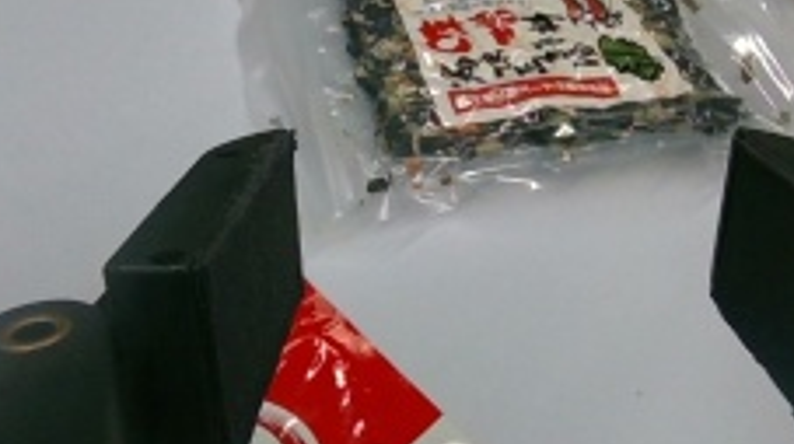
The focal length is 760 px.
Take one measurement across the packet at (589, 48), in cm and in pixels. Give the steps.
Physical size ≈ 26.4 cm
Edges: (249, 84), (788, 27)
Size in the image = sqrt((788 - 249)^2 + (84 - 27)^2) = 542 px
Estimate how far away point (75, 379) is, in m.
0.066
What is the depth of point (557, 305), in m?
0.282
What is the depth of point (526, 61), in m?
0.345
